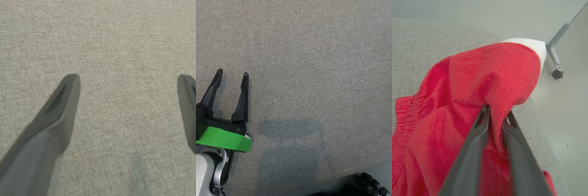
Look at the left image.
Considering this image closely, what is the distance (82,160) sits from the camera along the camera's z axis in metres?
0.13

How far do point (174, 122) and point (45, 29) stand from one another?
0.12 metres

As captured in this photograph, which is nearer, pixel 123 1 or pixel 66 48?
pixel 66 48

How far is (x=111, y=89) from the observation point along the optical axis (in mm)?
164

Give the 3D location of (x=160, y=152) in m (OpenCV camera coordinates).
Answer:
(0.037, 0.032, 0.144)

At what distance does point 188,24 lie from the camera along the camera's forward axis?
24.4cm

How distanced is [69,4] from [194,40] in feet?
0.41

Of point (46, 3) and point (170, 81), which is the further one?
point (46, 3)

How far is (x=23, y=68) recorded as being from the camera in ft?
0.52

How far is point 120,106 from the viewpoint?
157 mm

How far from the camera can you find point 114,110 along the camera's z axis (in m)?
0.15

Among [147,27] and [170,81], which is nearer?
[170,81]

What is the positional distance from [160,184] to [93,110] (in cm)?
5.6

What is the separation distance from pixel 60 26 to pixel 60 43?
0.02 metres

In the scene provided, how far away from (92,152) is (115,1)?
16.8cm

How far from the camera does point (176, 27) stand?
23.2 cm

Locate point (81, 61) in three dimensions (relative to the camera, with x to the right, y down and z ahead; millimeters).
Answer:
(-12, -26, 172)

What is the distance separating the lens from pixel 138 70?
181mm

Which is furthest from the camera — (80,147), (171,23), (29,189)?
(171,23)

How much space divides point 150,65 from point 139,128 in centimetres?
6.0

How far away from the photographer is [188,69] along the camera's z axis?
0.638ft

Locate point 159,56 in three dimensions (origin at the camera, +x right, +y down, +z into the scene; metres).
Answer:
(0.051, -0.034, 0.196)

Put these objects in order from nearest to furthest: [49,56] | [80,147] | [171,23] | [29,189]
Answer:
[29,189] < [80,147] < [49,56] < [171,23]
